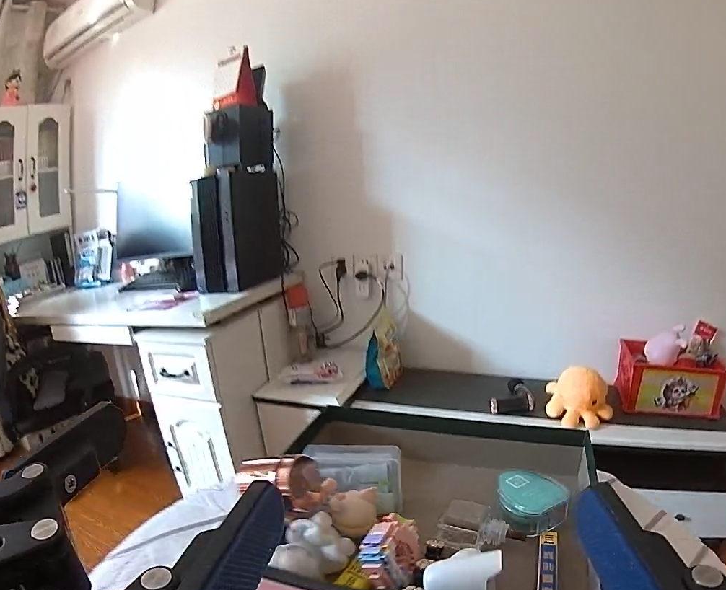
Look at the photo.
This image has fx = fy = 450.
depth at the teal case @ <532, 493> (m): 0.32
closest between the point at <672, 508> and the point at <254, 115>: point at <672, 508>
depth at the point at <162, 365> (m): 1.20
